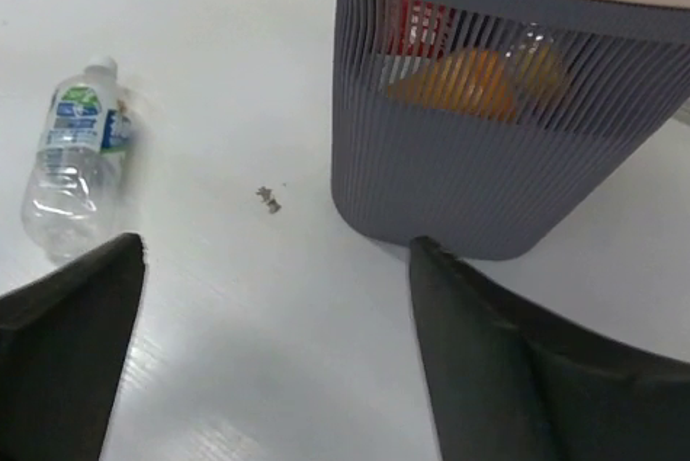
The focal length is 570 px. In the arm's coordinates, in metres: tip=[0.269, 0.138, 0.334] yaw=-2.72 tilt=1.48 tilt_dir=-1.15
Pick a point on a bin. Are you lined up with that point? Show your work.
Bin: at (516, 121)
Going straight down, the gripper lands at: (287, 454)
Offset right in the picture ≈ 0.126 m
Offset up in the picture ≈ 0.136 m
Picture right, in the arm's axes = (cos(yaw), sin(yaw)) = (cos(-2.72), sin(-2.72)) = (-0.912, -0.409)
Picture up, in the arm's axes = (-sin(yaw), cos(yaw)) = (0.409, -0.912)
Move = offset right × picture right + offset up × picture up = 0.126 × (-0.912, -0.409) + 0.136 × (0.409, -0.912) = (-0.059, -0.176) m
Target = tip + move = (0.269, 0.138) + (-0.059, -0.176) = (0.210, -0.038) m
Length of the move = √((-0.059)² + (-0.176)²) = 0.186 m
Lined up (within 0.02 m)? 0.186 ≥ 0.02, so no
